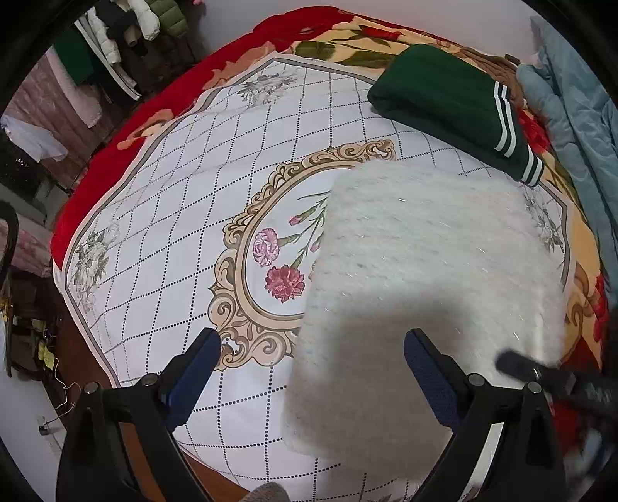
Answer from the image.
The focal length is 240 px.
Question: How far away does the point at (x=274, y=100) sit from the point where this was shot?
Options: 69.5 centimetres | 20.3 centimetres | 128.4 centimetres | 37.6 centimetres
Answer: 37.6 centimetres

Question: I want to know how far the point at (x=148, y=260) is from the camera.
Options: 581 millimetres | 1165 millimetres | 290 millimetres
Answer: 290 millimetres

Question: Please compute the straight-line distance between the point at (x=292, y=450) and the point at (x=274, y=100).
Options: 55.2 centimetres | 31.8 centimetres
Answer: 55.2 centimetres

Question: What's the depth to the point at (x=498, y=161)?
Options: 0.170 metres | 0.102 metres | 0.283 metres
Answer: 0.283 metres

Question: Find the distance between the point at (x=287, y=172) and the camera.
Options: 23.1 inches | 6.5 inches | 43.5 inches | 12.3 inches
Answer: 12.3 inches

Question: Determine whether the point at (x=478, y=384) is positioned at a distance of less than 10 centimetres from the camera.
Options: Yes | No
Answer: Yes

